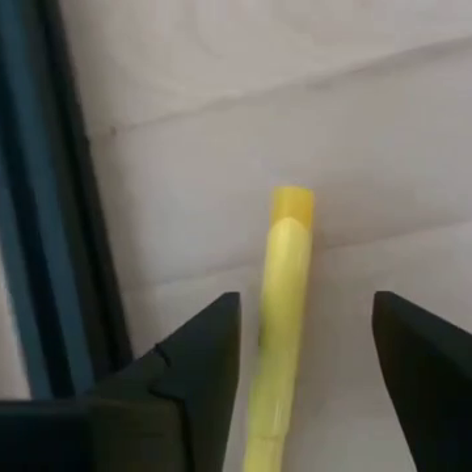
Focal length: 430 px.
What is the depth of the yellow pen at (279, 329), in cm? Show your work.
Real size ≈ 1.0 cm
Edges: (260, 327), (302, 332)
Size in pixels = √((302 − 260)² + (332 − 327)²) = 42 px
Distance = focal length × real size ÷ size in pixels = 430 × 1.0 ÷ 42 = 10.2 cm
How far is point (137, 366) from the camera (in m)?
0.07
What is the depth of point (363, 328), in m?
0.11
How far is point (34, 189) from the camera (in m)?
0.10
